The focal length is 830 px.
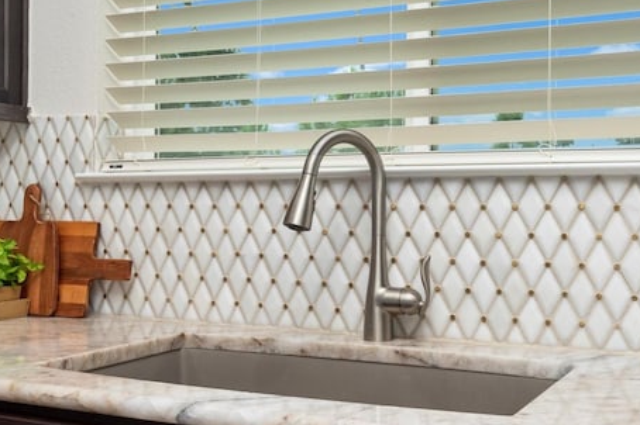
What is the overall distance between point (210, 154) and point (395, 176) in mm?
499

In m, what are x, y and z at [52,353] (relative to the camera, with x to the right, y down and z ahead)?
(-0.47, 0.25, 1.46)

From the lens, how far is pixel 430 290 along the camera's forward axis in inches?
64.7

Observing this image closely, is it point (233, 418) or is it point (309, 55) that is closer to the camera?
point (233, 418)

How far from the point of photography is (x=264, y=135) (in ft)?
6.12

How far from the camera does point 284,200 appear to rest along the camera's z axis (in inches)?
71.5

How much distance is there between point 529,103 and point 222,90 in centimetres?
71

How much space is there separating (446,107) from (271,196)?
432 millimetres

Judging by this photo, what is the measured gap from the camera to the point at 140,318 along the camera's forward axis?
1.95 meters

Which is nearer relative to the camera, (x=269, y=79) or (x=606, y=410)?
(x=606, y=410)

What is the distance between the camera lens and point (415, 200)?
5.51 feet

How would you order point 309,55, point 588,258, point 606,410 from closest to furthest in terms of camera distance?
point 606,410, point 588,258, point 309,55

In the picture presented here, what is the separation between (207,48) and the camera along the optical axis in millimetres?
1939

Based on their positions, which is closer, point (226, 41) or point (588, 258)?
point (588, 258)

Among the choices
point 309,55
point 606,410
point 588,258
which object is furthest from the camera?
point 309,55

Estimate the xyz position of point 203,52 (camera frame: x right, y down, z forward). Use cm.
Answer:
(-28, -38, 200)

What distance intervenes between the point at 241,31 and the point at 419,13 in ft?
1.42

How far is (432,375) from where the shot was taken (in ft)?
4.96

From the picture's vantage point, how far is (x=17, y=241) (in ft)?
6.77

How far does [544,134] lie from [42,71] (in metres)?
1.27

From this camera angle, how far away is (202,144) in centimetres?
195

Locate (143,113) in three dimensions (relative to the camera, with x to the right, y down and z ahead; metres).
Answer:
(-0.42, -0.24, 2.00)

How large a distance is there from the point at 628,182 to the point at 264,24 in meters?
0.87
